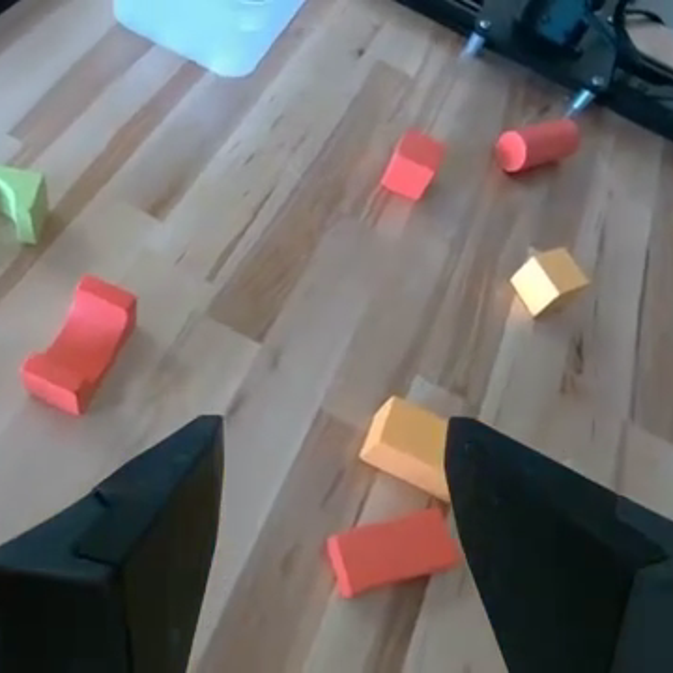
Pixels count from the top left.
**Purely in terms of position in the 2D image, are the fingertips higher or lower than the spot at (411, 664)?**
higher

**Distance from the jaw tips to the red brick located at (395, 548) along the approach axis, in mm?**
approximately 146 mm

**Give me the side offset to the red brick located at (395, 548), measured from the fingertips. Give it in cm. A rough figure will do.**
4 cm right

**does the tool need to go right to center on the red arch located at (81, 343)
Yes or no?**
no

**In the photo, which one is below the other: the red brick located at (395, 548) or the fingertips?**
the red brick located at (395, 548)

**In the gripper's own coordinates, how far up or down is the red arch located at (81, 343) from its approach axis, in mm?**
51 mm down

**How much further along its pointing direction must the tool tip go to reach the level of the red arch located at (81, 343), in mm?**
approximately 194 mm

